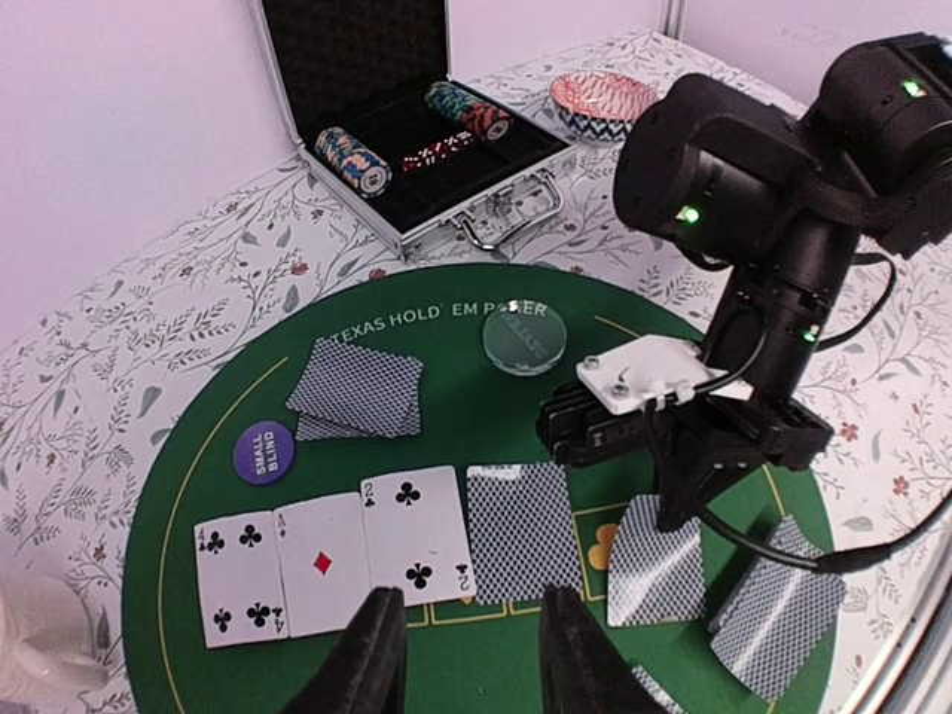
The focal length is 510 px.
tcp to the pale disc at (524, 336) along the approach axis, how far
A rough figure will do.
about 27 centimeters
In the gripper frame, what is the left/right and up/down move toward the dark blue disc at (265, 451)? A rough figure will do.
left: 14 centimeters, down: 11 centimeters
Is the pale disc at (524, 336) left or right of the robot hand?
right
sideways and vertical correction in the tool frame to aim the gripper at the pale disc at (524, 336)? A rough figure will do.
right: 4 centimeters, down: 6 centimeters
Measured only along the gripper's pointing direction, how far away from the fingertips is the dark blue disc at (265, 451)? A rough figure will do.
about 20 centimeters
